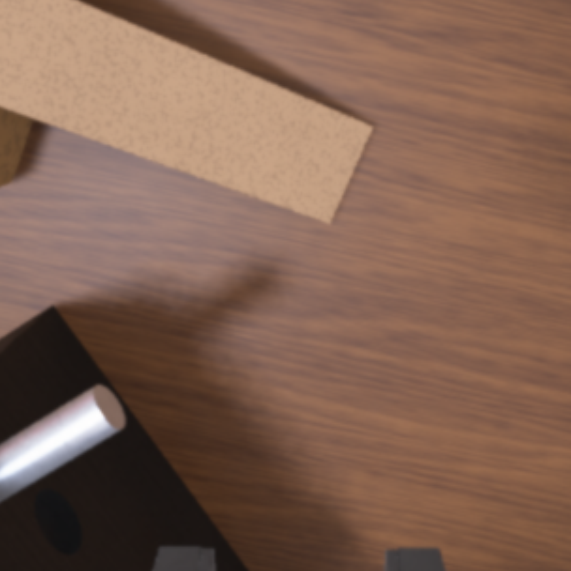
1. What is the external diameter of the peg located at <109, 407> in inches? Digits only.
0.6
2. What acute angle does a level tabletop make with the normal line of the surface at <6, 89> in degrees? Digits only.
69
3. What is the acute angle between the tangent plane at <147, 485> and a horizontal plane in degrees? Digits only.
90
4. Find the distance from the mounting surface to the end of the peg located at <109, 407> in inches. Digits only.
2.0
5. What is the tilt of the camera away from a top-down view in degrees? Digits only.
15
